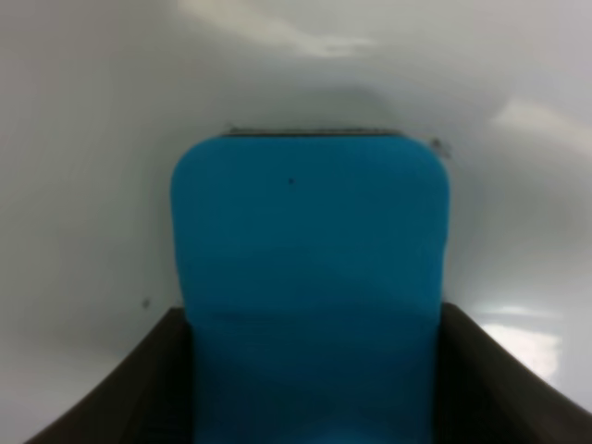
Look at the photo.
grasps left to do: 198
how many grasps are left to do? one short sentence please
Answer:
there are 198 grasps left to do.
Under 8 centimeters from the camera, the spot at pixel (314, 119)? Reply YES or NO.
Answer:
NO.
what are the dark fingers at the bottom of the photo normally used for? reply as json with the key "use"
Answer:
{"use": "gripping objects"}
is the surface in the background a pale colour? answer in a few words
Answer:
yes, it's pale grey
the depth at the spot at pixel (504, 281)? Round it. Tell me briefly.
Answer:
Maybe 14 centimeters.
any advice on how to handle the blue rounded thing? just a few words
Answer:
hold it gently by its sides
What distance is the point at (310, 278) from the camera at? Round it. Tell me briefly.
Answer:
Roughly 12 centimeters from the viewpoint.
